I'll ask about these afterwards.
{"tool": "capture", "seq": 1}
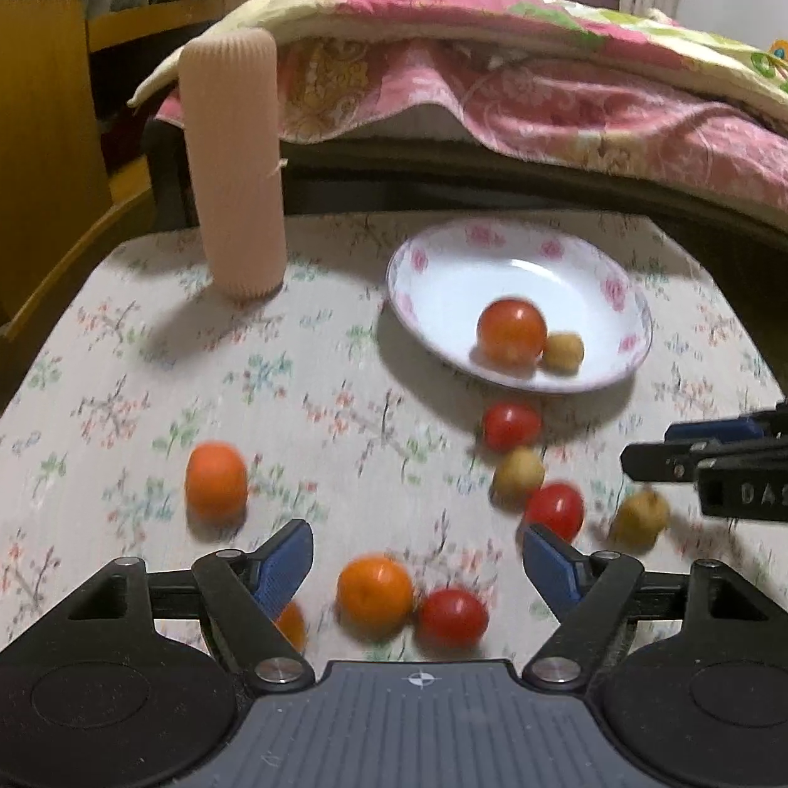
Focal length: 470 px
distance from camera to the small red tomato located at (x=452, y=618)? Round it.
Approx. 0.18 meters.

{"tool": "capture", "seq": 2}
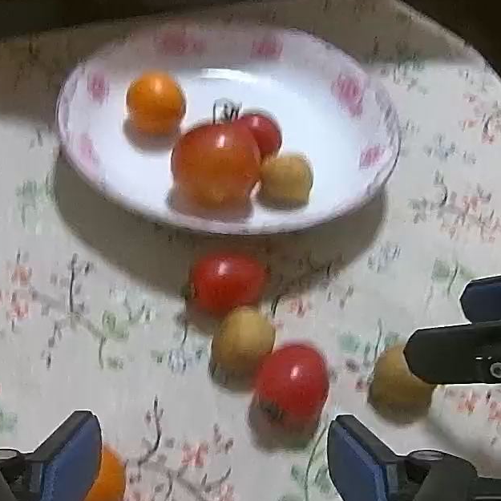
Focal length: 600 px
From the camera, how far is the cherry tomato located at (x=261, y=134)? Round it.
Approx. 0.30 meters.

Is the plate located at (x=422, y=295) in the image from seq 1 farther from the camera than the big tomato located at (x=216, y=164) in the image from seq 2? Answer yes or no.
Yes.

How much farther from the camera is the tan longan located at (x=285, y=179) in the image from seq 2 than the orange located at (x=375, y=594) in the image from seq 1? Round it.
0.11 meters.

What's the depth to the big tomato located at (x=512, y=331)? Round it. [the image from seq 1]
Approx. 0.26 meters.

